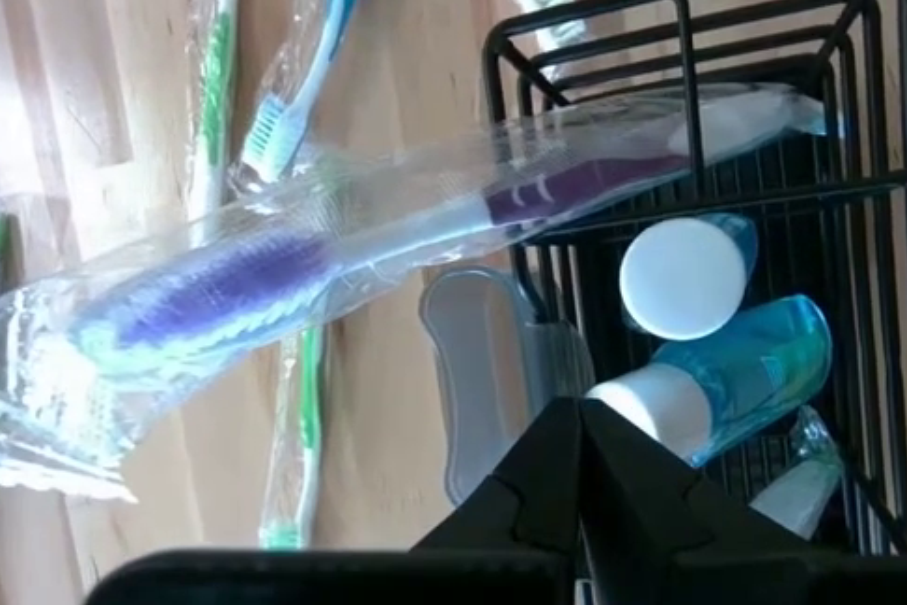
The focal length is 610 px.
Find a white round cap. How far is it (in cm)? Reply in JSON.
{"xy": [685, 277], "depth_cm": 11.0}
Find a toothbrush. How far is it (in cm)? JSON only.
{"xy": [279, 122], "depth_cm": 23.0}
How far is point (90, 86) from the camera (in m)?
0.272
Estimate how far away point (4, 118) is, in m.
0.290
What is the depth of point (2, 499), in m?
0.327
